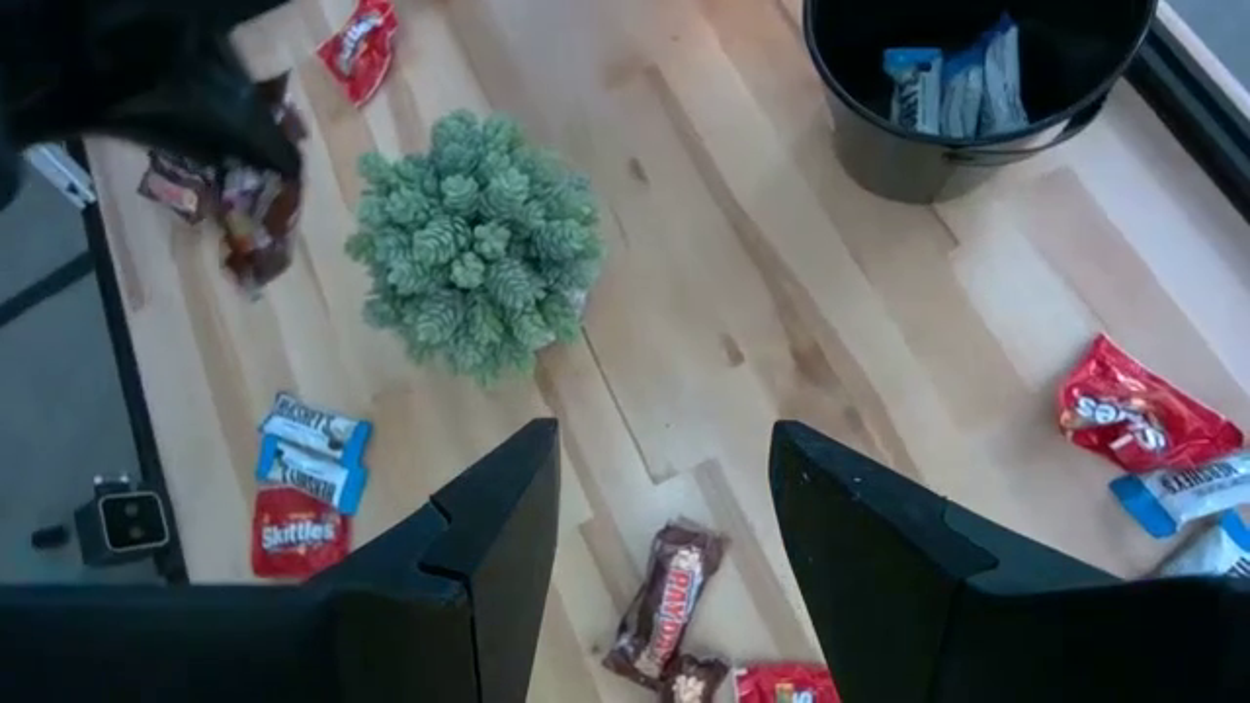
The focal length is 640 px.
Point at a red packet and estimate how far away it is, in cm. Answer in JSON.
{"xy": [1129, 418], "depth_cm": 32.7}
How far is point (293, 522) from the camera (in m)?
0.460
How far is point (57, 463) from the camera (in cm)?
164.2
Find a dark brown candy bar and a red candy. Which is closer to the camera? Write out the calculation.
Dark brown candy bar: at (688, 547), depth ≈ 37.1 cm
Red candy: at (301, 539), depth ≈ 45.5 cm
Comparison: 37.1 < 45.5
Closer to the camera: dark brown candy bar
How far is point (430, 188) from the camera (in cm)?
33.6
